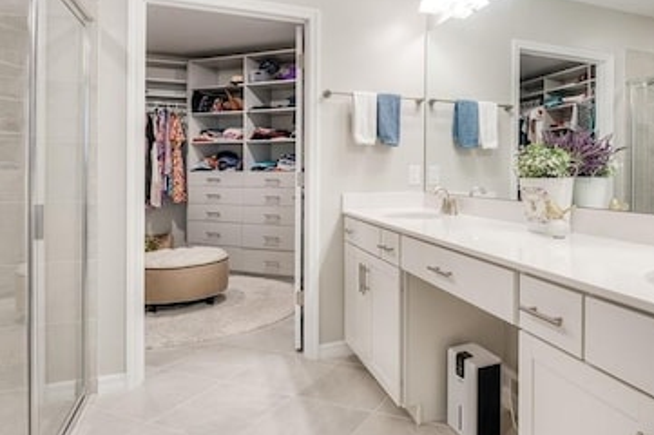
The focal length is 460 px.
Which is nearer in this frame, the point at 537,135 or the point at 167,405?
the point at 537,135

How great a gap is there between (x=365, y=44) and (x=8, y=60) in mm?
1652

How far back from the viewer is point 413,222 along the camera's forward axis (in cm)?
215

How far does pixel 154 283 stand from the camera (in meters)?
3.71

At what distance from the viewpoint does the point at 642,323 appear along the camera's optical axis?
2.57ft

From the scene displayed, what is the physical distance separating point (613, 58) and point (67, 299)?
98.6 inches

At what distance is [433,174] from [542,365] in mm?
1782

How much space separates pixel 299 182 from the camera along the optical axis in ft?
9.18

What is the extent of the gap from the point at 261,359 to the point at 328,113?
146 cm

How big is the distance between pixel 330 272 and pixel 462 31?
1.60m

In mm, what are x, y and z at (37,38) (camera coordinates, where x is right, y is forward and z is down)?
(-1017, 1864, -663)

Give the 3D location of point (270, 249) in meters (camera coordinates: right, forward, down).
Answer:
(-0.49, 4.86, 0.29)

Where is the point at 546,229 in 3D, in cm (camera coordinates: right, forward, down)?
(83, 162, 5)

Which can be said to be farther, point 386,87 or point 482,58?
point 386,87

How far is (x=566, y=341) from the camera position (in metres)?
0.99

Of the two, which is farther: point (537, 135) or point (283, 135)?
point (283, 135)

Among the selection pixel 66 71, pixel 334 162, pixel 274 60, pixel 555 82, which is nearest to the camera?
pixel 555 82

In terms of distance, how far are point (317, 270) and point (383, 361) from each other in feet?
2.50

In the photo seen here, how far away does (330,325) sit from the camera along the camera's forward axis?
111 inches

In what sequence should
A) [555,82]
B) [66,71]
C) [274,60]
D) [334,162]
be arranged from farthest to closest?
[274,60], [334,162], [66,71], [555,82]

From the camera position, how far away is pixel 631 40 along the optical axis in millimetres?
1353

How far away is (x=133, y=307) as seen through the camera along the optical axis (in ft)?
8.63

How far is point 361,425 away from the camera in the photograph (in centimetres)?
207
